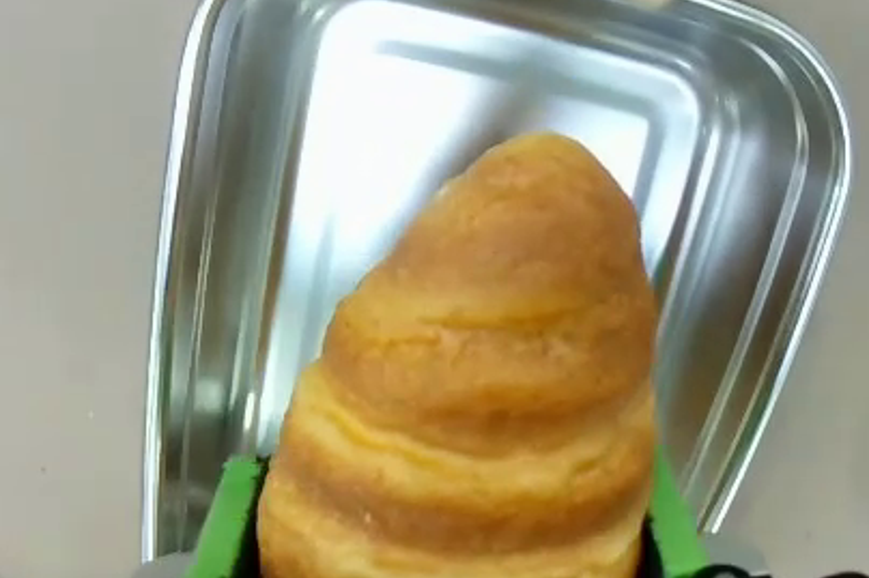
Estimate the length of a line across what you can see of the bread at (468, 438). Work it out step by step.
Actual size ≈ 5.4 cm
Edges: (296, 395), (651, 484)
Size in the image = √((651 - 296)² + (484 - 395)²) = 366 px
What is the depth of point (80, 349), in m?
0.217
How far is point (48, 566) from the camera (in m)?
0.249
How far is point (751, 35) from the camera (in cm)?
13.0
